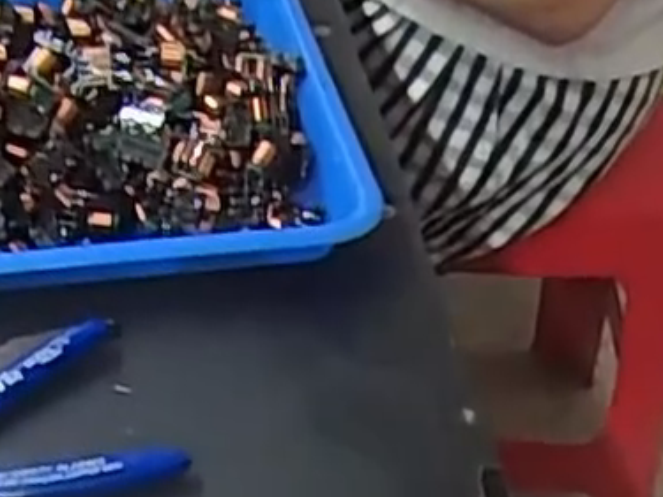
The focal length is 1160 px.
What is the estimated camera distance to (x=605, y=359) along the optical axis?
1397 millimetres

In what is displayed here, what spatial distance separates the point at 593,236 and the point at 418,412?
55.1 centimetres

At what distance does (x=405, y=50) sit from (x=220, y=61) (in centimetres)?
30.0

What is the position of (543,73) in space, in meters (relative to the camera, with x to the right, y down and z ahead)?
(0.145, -0.120, 0.822)

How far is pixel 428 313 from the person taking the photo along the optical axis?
1.569 feet

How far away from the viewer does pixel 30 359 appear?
1.380 feet

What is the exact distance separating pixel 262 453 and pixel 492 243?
0.534 metres

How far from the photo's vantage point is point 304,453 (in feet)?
1.354

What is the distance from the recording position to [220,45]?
55.5 centimetres

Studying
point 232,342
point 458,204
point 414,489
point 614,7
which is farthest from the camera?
point 458,204

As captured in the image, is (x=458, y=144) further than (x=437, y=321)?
Yes

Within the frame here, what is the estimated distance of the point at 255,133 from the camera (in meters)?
0.504

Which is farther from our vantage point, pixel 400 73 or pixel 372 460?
pixel 400 73

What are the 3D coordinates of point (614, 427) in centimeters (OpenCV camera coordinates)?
(25.3, 16.1, 107.5)

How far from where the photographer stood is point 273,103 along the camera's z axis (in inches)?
19.67

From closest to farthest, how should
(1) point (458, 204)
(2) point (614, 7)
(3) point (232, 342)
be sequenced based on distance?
(3) point (232, 342), (2) point (614, 7), (1) point (458, 204)

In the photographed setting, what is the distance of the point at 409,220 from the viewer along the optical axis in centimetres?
51.9

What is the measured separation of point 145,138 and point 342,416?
0.147 m

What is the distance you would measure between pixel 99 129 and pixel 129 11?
0.070 metres

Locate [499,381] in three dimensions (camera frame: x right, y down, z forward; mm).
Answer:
(205, 164, 1461)

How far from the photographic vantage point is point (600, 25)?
2.608 feet

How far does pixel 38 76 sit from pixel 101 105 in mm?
32

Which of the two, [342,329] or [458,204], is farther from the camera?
[458,204]
